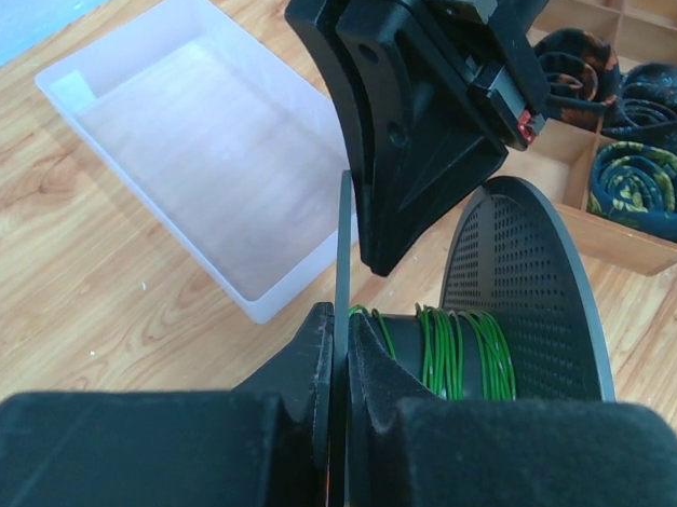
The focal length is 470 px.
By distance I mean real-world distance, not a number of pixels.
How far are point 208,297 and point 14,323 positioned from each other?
0.15 m

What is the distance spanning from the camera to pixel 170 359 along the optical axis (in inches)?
14.41

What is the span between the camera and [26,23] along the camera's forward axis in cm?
48.1

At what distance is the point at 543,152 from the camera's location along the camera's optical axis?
17.60 inches

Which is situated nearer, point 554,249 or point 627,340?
point 554,249

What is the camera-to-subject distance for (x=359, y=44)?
0.479 ft

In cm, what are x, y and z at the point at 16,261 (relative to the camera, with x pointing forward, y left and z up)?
(39.4, 27.3, -0.7)

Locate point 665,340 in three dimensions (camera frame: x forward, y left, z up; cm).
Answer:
(38.5, -27.6, -7.3)

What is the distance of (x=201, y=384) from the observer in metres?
0.36

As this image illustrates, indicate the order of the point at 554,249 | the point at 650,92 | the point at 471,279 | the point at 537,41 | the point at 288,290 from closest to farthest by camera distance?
1. the point at 554,249
2. the point at 471,279
3. the point at 288,290
4. the point at 650,92
5. the point at 537,41

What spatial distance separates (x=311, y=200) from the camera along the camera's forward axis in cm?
42.6

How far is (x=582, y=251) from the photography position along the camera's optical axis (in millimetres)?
412

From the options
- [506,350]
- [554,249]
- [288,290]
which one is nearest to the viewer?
[554,249]

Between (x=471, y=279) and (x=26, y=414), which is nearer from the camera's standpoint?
(x=26, y=414)

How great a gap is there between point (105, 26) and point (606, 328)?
0.58m

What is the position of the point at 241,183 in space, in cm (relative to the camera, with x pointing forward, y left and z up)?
(43.0, 8.9, 6.4)

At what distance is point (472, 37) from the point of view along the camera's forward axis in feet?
0.50

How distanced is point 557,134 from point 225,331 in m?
0.34

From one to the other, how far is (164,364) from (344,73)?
28.5 centimetres

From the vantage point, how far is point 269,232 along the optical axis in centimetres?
41.2

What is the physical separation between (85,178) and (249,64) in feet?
0.63

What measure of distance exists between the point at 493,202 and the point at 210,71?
1.279 feet

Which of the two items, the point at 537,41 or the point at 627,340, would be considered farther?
the point at 537,41
